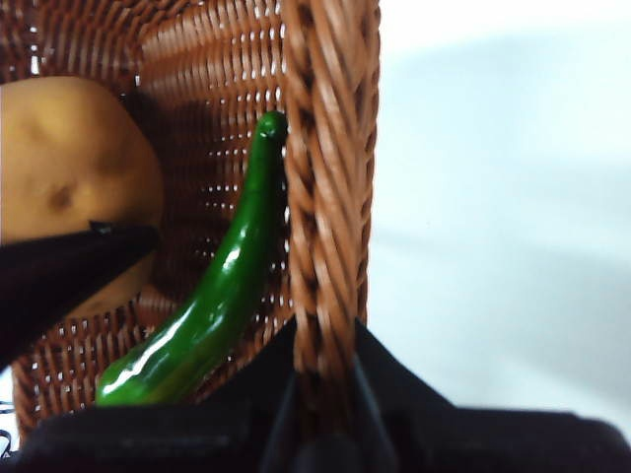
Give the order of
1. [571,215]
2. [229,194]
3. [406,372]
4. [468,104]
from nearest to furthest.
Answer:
[406,372] < [229,194] < [571,215] < [468,104]

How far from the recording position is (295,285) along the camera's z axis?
10.2 centimetres

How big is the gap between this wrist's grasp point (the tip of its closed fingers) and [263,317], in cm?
6.5

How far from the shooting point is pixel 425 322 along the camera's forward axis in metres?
0.277

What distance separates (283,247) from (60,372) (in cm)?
13.2

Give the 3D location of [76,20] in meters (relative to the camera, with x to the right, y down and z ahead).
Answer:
(-0.118, -0.103, 0.214)

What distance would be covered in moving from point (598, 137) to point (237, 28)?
0.195 m

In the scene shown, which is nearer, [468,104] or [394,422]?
[394,422]

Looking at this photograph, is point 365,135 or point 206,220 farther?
point 206,220

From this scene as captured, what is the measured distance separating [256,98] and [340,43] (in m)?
0.095

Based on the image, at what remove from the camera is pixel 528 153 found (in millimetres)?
263

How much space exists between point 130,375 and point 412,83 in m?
0.241

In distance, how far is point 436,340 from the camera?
0.271 m

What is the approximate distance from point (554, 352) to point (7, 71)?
30.2 centimetres

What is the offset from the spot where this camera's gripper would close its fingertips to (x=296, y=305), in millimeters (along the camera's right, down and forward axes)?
(-7, -13, -21)

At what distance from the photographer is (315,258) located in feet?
0.327

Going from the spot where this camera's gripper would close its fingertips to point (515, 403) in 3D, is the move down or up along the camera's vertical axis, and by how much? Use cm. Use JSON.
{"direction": "down", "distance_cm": 6.1}

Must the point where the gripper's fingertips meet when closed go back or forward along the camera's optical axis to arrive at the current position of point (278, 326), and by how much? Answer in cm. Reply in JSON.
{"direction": "forward", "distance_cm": 5.4}

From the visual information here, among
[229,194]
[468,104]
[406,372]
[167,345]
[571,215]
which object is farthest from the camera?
[468,104]

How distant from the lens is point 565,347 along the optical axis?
0.234 meters

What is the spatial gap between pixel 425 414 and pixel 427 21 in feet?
0.917

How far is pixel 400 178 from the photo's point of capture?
0.994 ft

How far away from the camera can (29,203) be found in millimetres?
160

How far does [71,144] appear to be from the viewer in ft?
0.543

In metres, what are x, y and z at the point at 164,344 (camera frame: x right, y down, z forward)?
(-0.057, 0.039, 0.159)

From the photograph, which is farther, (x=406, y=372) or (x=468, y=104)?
(x=468, y=104)

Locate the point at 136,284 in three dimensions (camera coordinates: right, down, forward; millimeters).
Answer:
(-83, 22, 198)
